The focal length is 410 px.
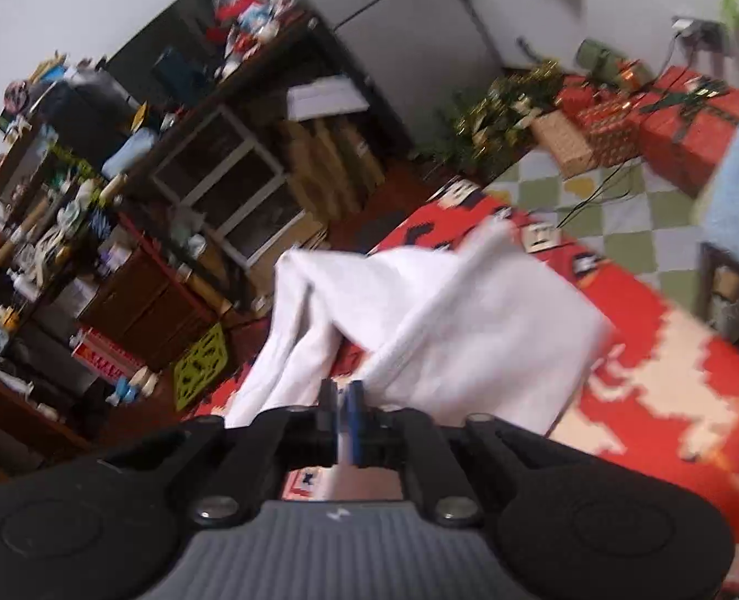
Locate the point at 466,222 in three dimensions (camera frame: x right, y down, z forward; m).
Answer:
(0.092, -0.072, 0.371)

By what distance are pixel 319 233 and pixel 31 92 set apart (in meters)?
1.38

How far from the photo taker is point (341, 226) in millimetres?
1590

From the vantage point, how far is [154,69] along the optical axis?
1.08 m

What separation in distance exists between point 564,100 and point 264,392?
118.6 centimetres

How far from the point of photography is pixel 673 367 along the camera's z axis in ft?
0.60

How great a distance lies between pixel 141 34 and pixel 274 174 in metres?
0.92

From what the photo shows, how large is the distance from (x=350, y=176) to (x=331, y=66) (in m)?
0.44

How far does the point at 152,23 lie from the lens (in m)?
1.27

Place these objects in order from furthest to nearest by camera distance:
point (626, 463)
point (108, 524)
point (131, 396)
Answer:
point (131, 396) > point (626, 463) > point (108, 524)

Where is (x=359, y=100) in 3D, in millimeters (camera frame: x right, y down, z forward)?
(-28, -728, 1365)

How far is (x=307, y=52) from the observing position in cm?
129.2

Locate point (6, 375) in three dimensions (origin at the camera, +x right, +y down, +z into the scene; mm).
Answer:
(-1722, 381, 1343)

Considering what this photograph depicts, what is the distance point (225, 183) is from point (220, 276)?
0.42m

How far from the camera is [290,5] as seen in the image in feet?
3.70

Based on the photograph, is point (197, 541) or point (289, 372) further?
point (289, 372)

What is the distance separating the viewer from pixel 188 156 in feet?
5.03

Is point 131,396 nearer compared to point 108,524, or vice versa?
point 108,524

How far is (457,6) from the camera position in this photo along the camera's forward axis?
1.21 m

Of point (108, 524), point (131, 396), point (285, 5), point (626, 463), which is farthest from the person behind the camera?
point (131, 396)

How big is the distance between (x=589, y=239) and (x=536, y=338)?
2.780 ft

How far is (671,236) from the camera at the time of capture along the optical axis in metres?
0.72

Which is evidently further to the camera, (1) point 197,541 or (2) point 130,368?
(2) point 130,368
